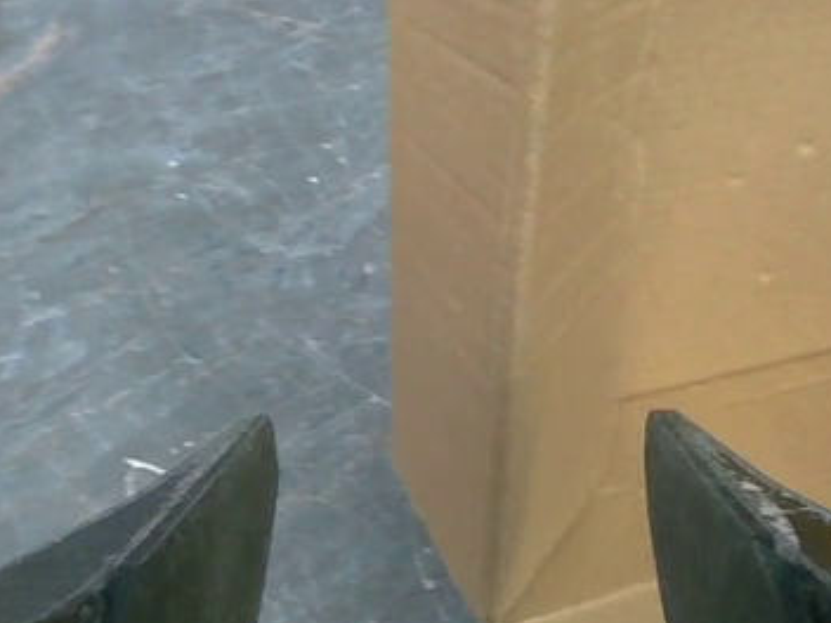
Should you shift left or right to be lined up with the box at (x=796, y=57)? right
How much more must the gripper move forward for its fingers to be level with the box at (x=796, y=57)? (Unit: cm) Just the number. 12.1
